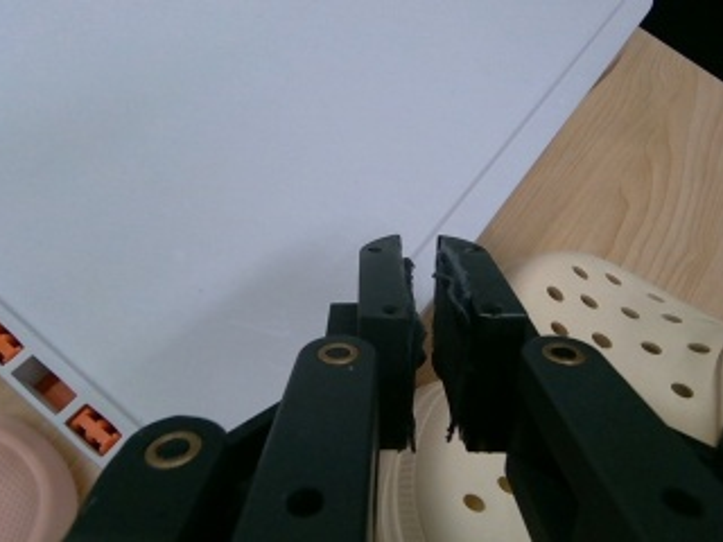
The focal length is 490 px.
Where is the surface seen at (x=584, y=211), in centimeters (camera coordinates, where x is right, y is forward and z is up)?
(16.5, 35.9, 4.4)

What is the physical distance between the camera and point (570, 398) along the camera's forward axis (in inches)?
2.48

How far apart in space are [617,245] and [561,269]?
125 mm

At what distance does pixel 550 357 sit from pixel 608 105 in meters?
0.417

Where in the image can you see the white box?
[231,145]

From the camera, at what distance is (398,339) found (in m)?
0.082

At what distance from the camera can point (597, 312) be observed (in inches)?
9.70

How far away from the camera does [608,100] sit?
0.416m

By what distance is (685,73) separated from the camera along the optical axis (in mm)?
450

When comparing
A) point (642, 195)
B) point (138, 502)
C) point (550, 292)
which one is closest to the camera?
point (138, 502)

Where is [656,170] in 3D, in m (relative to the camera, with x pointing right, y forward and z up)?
(0.239, 0.390, 0.081)

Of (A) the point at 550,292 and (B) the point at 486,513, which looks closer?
(B) the point at 486,513

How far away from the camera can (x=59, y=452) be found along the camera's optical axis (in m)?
0.239

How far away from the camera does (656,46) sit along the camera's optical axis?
0.460 metres

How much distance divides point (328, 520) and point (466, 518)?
0.175 meters

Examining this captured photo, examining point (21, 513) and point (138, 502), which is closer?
point (138, 502)

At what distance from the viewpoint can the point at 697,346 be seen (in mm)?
235
